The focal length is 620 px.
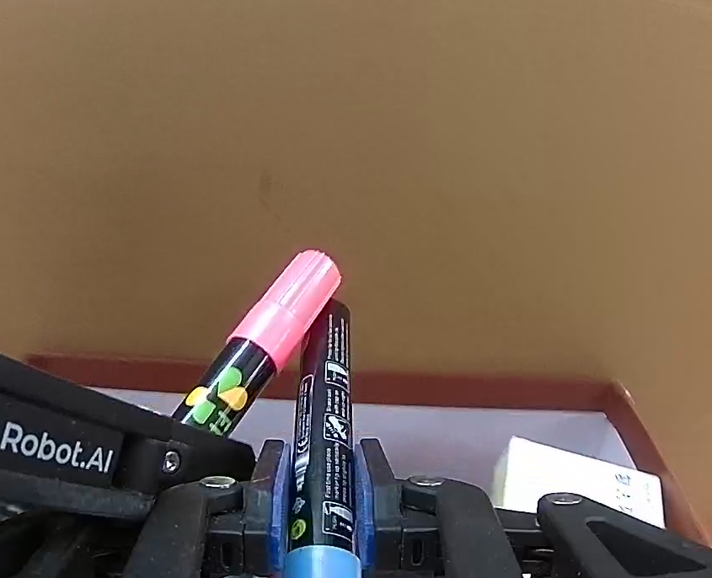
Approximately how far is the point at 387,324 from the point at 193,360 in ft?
0.29

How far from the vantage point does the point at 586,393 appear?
283mm

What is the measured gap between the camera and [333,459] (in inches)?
4.99

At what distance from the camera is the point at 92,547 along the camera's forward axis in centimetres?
7.5

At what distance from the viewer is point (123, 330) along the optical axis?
27.4cm

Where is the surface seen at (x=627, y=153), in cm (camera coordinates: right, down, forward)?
(11.7, -5.8, 25.0)

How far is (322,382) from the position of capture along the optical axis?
152 millimetres

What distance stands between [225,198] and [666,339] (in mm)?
218

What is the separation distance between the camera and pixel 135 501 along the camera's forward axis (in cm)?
8.5

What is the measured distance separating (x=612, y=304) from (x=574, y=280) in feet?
0.08

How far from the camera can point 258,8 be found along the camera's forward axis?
0.23 metres

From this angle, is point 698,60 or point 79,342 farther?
point 79,342

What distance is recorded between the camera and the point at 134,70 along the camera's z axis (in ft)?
0.76

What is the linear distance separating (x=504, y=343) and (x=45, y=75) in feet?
0.77

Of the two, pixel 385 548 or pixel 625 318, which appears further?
pixel 625 318

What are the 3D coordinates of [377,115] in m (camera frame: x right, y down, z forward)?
(0.009, -0.069, 0.243)

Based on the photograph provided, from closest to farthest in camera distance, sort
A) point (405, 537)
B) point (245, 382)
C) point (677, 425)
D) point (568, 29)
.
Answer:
point (405, 537)
point (245, 382)
point (568, 29)
point (677, 425)

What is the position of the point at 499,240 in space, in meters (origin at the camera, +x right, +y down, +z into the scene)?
(0.061, -0.021, 0.263)

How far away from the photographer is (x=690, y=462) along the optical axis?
0.31m

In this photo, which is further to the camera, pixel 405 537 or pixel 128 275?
pixel 128 275

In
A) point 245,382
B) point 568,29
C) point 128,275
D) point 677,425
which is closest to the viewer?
point 245,382

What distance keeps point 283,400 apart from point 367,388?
1.55 inches

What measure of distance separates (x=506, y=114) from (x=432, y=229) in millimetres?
57
